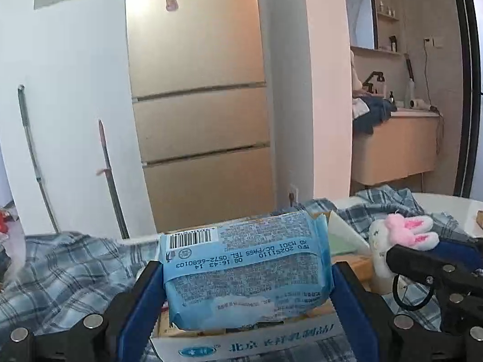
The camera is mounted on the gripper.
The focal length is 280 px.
Estimate the distance that separates the blue soft pack at <267, 269> and the box at <176, 347>.
About 14 cm
Is it the box at <176, 347> or the blue soft pack that's closer to the camera?
The blue soft pack
I'd like to know the width of the blue soft pack.
About 5 cm
